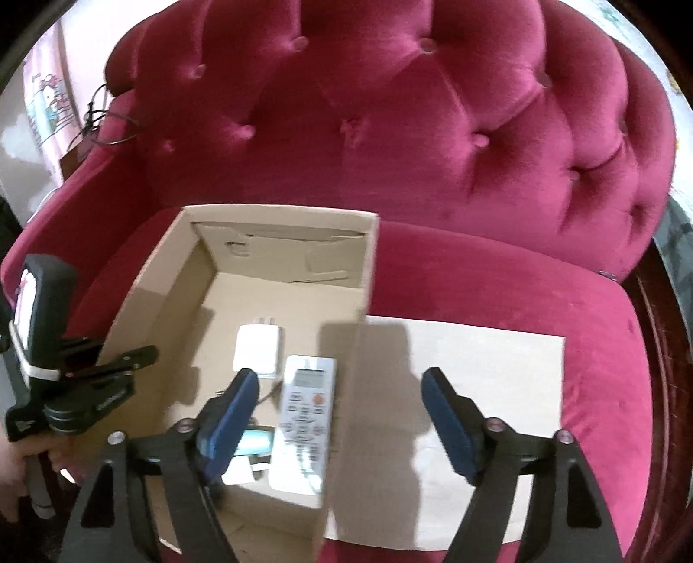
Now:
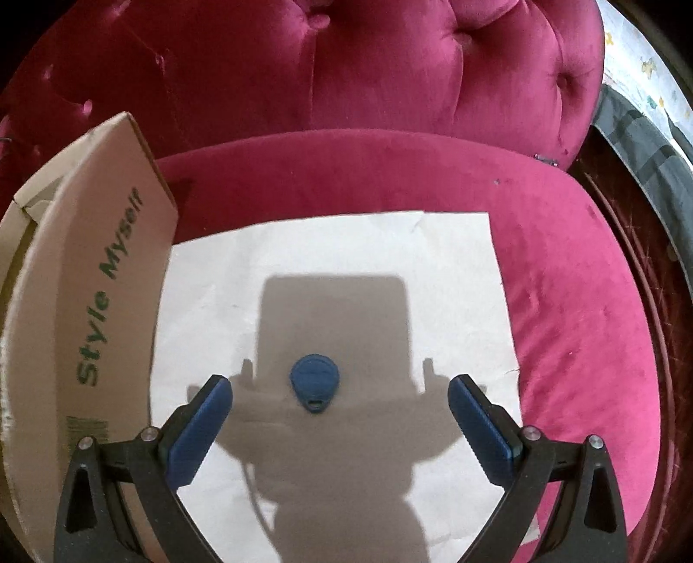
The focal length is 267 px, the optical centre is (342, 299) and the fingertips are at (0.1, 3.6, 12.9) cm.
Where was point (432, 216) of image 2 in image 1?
[531, 335]
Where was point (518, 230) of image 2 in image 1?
[578, 344]
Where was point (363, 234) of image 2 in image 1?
[495, 341]
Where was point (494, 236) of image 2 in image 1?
[563, 348]
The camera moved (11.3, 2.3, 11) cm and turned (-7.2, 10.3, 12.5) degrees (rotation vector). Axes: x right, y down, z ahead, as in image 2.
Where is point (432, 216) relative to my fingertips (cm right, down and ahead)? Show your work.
Match in image 1: (531, 335)
Lens distortion: too large to triangulate
Estimated depth ≈ 18.7 cm
Right of the camera ≈ 6.8 cm
Down from the camera ≈ -6.3 cm
From the fingertips = (right, down, depth) - fingertips = (6.8, -6.3, 18.7) - (0.1, 3.6, 12.9) = (6.7, -9.9, 5.8) cm
Between the fingers? no
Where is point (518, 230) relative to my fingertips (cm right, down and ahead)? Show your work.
Match in image 1: (578, 344)
Lens distortion: too large to triangulate
Estimated depth ≈ 19.9 cm
Right of the camera ≈ 16.1 cm
Down from the camera ≈ -6.3 cm
From the fingertips = (right, down, depth) - fingertips = (16.1, -6.3, 19.9) - (0.1, 3.6, 12.9) = (16.0, -9.9, 7.0) cm
Between the fingers? no
